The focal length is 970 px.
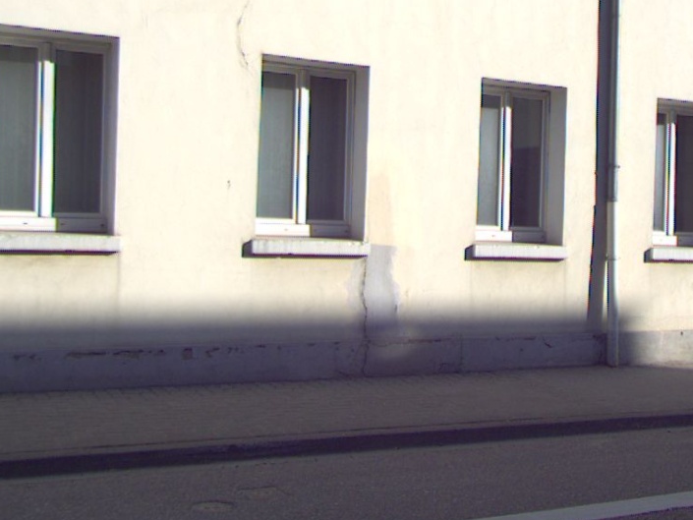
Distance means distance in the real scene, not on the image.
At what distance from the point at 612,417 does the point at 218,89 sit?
415 cm

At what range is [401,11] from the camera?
8880mm

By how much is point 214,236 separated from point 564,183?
3673 millimetres

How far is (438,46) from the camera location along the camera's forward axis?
9034 millimetres

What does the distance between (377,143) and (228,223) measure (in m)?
1.57

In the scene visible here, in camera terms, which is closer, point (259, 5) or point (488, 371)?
point (259, 5)

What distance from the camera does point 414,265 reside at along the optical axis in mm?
9058

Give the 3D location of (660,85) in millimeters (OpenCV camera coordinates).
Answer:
(3376, -1808, 10158)

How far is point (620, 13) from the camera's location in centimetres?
991

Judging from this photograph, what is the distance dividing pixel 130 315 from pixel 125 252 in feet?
1.61

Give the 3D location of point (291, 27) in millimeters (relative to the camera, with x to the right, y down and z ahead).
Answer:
(-466, -1959, 8435)

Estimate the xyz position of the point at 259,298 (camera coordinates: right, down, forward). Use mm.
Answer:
(-744, 319, 8459)

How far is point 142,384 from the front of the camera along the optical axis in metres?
8.00

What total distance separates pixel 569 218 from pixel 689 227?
197 centimetres

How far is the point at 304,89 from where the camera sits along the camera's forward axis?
8.97 metres

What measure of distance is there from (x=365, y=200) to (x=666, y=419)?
3189mm

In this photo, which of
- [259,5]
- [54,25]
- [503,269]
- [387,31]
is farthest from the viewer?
[503,269]

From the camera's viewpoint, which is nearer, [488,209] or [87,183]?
[87,183]

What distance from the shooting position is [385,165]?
8.88 meters

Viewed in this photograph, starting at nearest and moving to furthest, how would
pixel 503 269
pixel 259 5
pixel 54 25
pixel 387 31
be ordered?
pixel 54 25 → pixel 259 5 → pixel 387 31 → pixel 503 269

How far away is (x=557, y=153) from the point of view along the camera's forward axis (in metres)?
9.69

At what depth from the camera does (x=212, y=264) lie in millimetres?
8257

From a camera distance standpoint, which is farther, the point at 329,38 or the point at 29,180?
the point at 329,38
